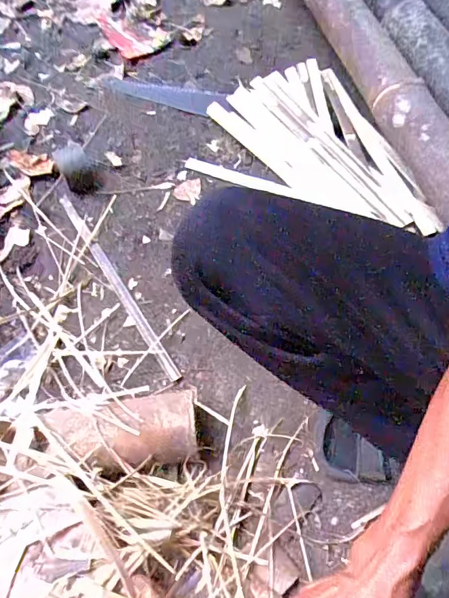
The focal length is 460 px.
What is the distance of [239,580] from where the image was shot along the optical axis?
1.685 ft

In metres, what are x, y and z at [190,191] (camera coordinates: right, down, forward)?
(-0.060, -0.190, 0.799)

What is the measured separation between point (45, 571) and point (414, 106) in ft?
2.548

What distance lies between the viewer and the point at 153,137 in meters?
0.854

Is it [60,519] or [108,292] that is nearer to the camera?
[60,519]

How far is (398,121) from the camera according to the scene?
69.7 centimetres

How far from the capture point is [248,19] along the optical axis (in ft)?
3.430

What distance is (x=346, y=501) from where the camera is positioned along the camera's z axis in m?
0.570

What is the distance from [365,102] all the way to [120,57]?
524 mm

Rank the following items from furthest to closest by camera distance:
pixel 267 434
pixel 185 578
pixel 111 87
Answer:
pixel 111 87
pixel 267 434
pixel 185 578

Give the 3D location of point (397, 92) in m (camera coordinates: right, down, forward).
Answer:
(0.271, -0.325, 0.705)

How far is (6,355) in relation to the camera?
0.639m

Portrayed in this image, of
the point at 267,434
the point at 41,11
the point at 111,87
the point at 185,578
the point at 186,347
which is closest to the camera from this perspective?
the point at 185,578

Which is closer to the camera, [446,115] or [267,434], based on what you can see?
[267,434]

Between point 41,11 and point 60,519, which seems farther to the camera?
point 41,11

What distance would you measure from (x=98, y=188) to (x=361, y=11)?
573mm

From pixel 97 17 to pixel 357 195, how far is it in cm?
75.8

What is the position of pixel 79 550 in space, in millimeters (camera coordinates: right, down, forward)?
(-150, 260, 488)

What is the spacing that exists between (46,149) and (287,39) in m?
0.580

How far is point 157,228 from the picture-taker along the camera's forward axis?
2.499ft

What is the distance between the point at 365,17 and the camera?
80.0 centimetres

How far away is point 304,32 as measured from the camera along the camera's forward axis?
97.9cm

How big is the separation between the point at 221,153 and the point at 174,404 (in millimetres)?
495
